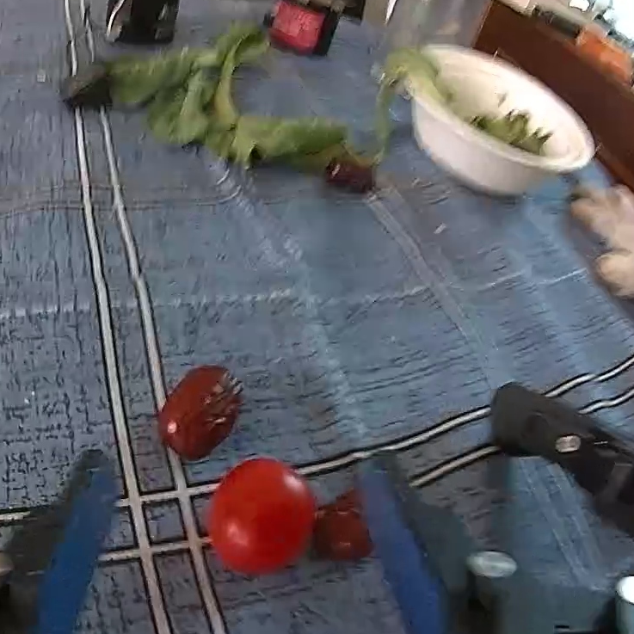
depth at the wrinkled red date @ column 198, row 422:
15.6 centimetres
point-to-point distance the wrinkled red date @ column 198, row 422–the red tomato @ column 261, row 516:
3.7 centimetres
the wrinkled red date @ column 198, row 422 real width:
3.0 centimetres
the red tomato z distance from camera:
13.1 centimetres
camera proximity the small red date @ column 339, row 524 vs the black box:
The small red date
